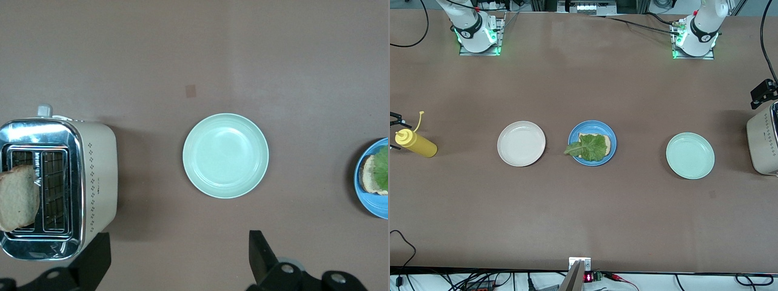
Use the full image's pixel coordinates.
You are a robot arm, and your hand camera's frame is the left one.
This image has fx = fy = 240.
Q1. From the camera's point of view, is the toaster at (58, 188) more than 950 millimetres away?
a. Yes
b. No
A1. b. No

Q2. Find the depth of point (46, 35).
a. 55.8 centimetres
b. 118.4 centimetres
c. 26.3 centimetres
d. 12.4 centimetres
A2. a. 55.8 centimetres

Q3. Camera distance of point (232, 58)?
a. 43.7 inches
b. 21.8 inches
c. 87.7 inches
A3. b. 21.8 inches

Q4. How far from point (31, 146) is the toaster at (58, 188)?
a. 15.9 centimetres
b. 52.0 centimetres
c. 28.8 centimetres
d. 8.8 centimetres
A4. d. 8.8 centimetres

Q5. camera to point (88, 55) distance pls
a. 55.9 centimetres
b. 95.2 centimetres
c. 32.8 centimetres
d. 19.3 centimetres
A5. a. 55.9 centimetres

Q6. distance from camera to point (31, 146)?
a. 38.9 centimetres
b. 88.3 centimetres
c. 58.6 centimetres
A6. a. 38.9 centimetres

